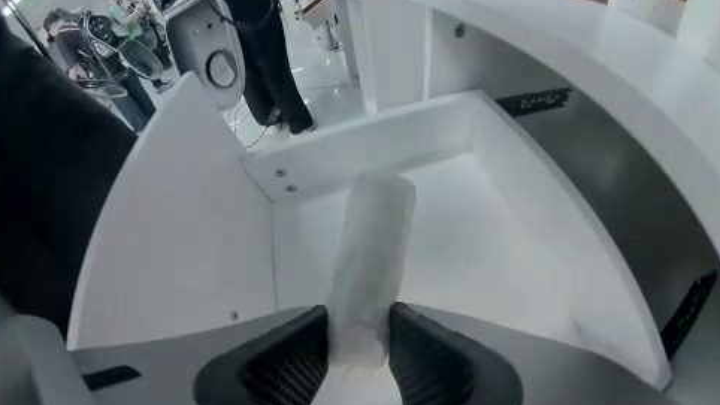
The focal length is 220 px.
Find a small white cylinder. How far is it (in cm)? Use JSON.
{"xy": [374, 239], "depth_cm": 9.8}
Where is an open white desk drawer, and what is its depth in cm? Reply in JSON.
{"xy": [486, 217], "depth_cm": 23.2}
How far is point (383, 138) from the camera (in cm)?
25.2
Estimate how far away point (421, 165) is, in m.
0.279
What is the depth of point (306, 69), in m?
1.764
